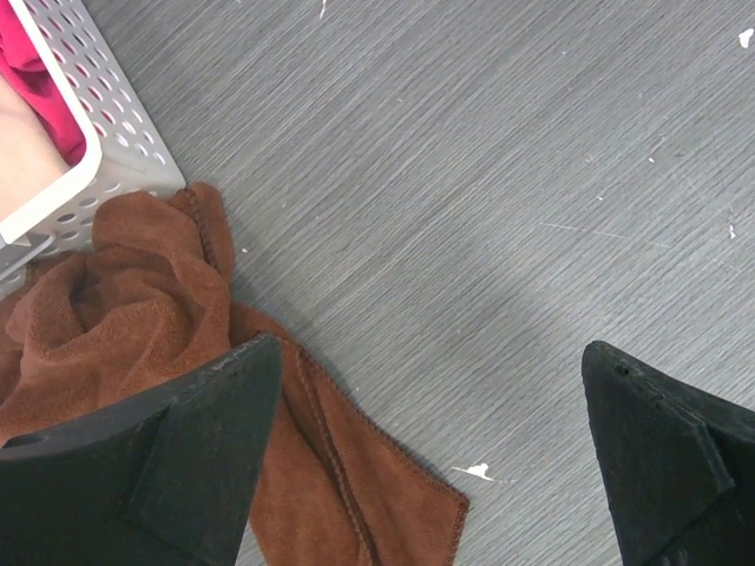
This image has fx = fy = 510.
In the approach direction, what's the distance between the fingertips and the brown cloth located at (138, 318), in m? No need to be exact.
That'd be 0.06 m.
